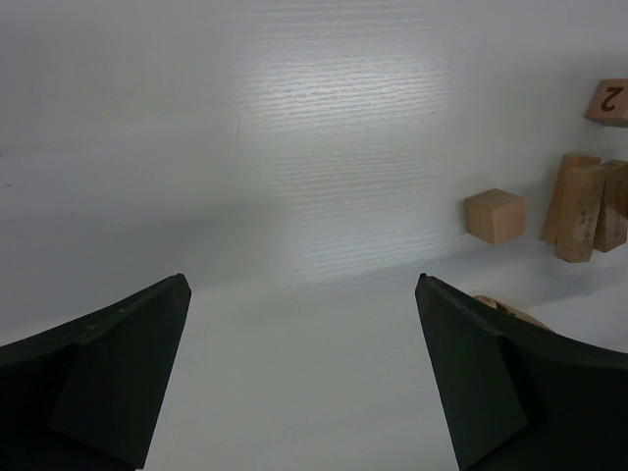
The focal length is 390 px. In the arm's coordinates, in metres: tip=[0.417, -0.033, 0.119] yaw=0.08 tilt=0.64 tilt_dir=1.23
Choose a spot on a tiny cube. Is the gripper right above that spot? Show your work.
Tiny cube: at (496, 211)
Where the gripper would land: (256, 217)
Offset right in the image ≈ 0.165 m
Offset up in the image ≈ -0.001 m
Image right, in the arm's axes = (cos(yaw), sin(yaw)) = (cos(0.08), sin(0.08)) = (0.997, 0.080)
Image up, in the arm's axes = (-sin(yaw), cos(yaw)) = (-0.080, 0.997)
Move = offset right × image right + offset up × image up = 0.165 × (0.997, 0.080) + (-0.001) × (-0.080, 0.997) = (0.165, 0.012) m
Goal = tip + move = (0.417, -0.033) + (0.165, 0.012) = (0.582, -0.021) m
Length of the move = √(0.165² + 0.012²) = 0.165 m
Lined up (within 0.02 m)? 0.165 ≥ 0.02, so no
